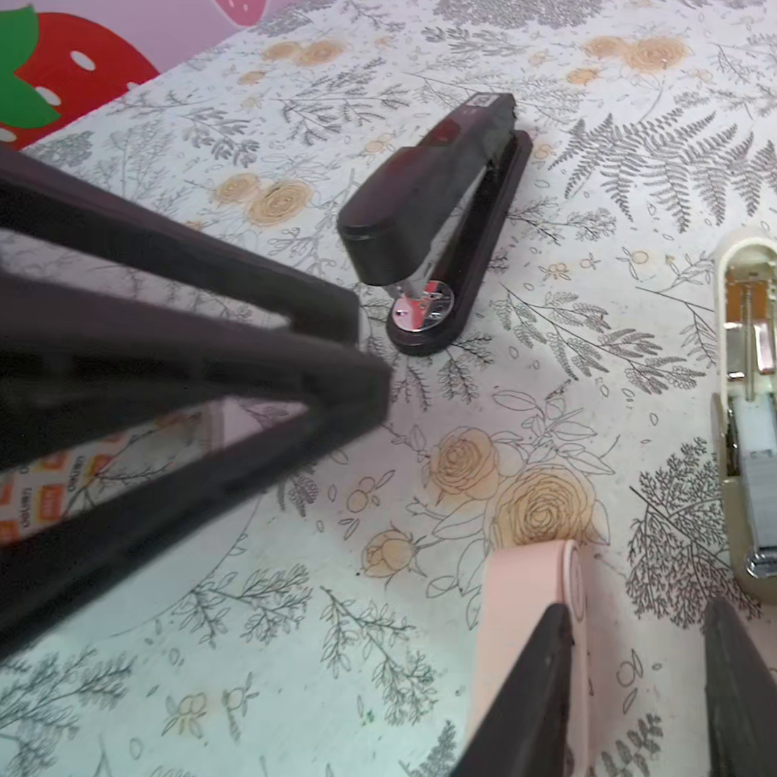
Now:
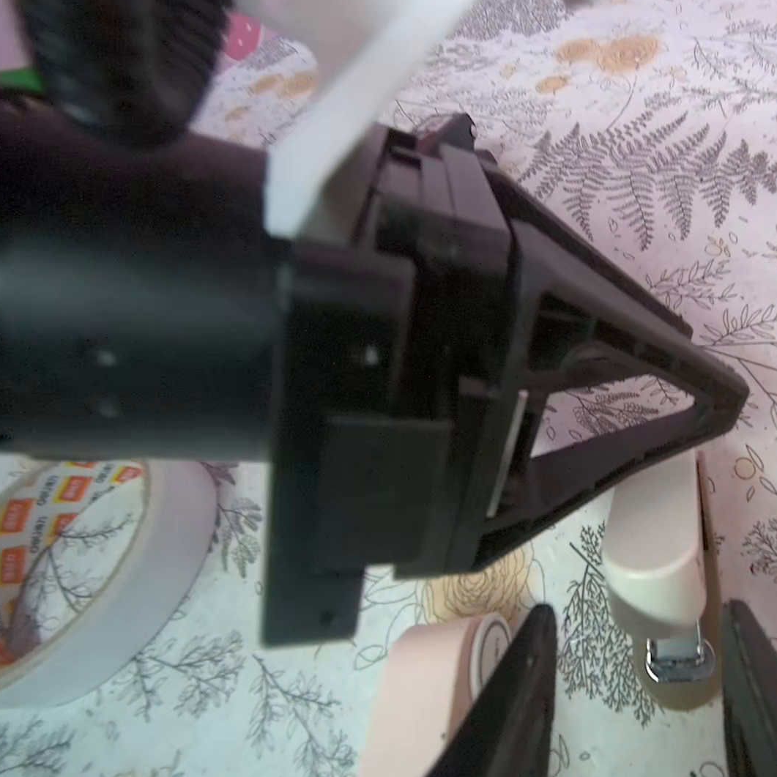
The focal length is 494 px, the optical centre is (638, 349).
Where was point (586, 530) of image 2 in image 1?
[644, 475]
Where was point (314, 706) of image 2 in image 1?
[388, 630]
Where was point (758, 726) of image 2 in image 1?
on the gripper
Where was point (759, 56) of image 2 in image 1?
out of view
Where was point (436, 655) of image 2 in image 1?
[533, 569]
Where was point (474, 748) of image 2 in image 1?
on the gripper
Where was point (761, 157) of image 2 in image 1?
out of view
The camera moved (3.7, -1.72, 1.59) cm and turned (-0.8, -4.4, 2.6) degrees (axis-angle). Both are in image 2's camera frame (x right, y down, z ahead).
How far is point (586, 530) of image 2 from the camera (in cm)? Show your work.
Same point in image 1: (644, 475)
Lens distortion: small, but non-square pixels can throw off triangulation
Estimated depth: about 17.3 cm
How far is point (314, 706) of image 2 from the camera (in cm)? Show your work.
Same point in image 1: (388, 630)
Lens distortion: small, but non-square pixels can throw off triangulation
Estimated depth: about 16.0 cm
